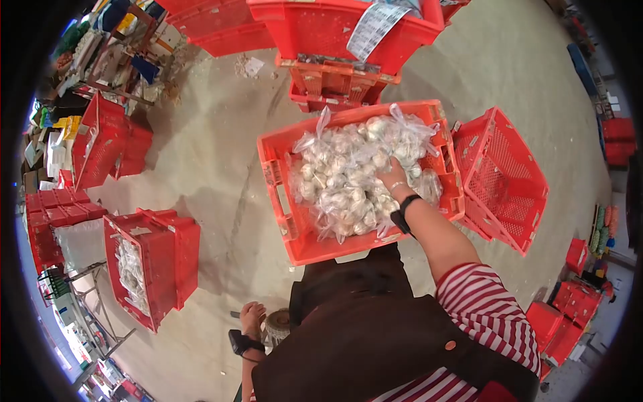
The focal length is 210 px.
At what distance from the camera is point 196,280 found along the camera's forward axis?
1.160 metres

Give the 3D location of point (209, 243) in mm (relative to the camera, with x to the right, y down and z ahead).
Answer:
(-781, 262, 1159)

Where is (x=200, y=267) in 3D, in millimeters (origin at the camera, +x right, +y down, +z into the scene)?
(-890, 448, 1166)

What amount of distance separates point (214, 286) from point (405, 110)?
149.5 cm

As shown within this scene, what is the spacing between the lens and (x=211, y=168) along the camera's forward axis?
3.688ft

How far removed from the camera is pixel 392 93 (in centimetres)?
113.8

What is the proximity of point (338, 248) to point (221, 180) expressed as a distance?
87.7 centimetres

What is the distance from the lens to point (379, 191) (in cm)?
66.2

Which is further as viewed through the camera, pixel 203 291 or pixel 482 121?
pixel 203 291

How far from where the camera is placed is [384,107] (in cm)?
57.4

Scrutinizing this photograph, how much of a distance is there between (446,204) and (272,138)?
0.633 m

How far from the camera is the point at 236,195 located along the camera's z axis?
3.749 ft

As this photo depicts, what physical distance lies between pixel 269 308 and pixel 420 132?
1.348 metres

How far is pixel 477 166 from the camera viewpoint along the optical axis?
1.906ft

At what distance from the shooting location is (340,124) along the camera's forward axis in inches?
24.97

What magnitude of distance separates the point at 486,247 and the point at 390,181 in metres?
1.287

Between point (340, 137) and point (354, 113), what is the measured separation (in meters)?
0.090

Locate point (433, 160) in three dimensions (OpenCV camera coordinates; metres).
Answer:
(0.376, -0.153, 0.661)

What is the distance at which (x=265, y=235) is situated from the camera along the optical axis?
1.192 metres
